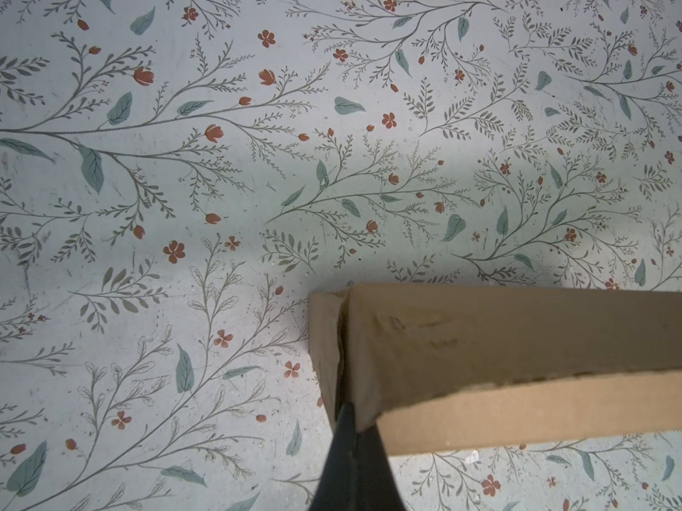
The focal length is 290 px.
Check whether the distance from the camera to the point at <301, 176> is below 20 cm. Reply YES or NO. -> NO
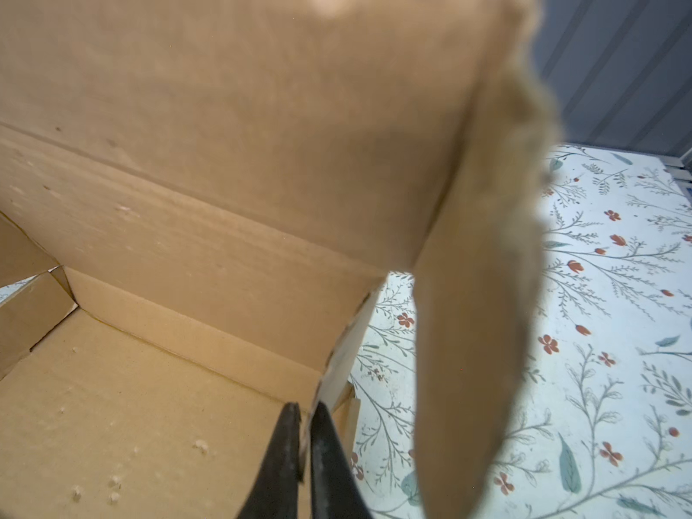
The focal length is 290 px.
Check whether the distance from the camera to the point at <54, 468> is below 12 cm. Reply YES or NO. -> NO
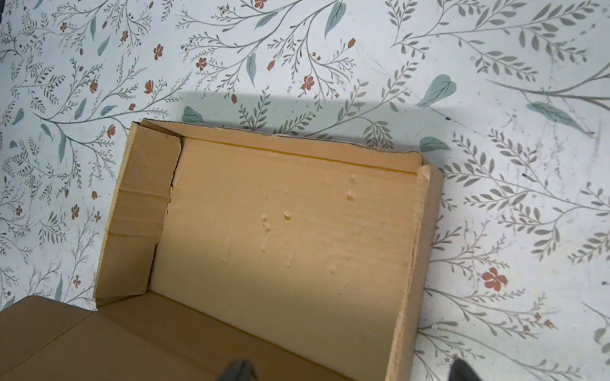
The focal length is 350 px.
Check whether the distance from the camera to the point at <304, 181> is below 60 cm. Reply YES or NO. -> YES
